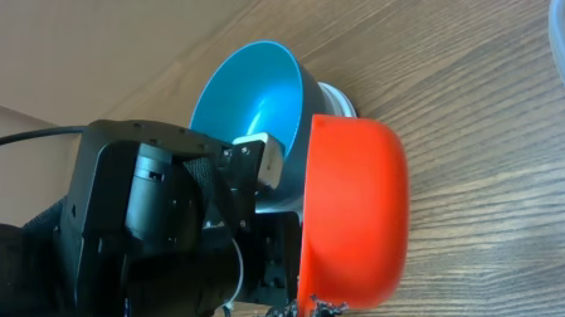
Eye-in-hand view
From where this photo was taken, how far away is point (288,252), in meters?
Its depth is about 0.288 meters.
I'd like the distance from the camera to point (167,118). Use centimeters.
I'd say 72.2 centimeters.
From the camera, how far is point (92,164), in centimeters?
Close to 20.2 centimeters.
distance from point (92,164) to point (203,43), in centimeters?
Just about 54.7 centimeters.
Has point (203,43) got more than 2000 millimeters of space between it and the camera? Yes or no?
no
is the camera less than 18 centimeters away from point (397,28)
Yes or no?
no
